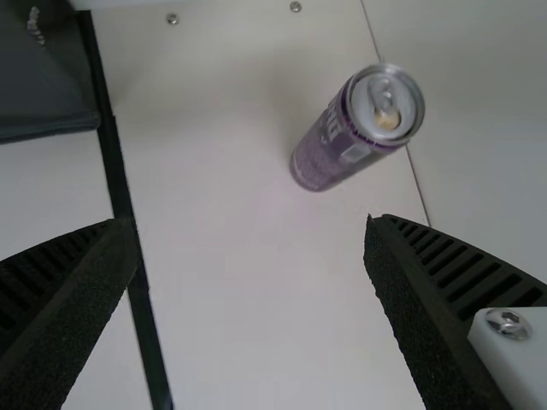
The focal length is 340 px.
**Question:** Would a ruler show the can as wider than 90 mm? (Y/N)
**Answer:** N.

